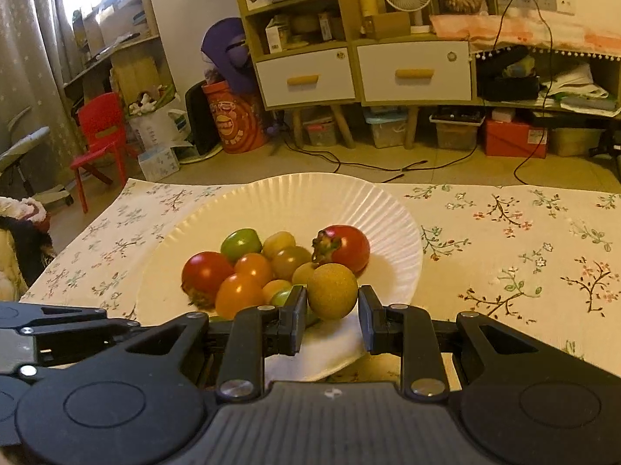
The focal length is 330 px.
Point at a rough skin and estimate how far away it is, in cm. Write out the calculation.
Position in the image: (332, 291)
Endpoints: (330, 263), (335, 320)
Span in pixels = sqrt((335 - 330)^2 + (320 - 263)^2) = 57 px
True span ≈ 2.5 cm
Distance = focal length * true span / span in pixels = 330 * 2.5 / 57 = 14.5 cm
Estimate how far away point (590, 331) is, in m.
0.15
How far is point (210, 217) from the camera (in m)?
0.28
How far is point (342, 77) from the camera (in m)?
1.03
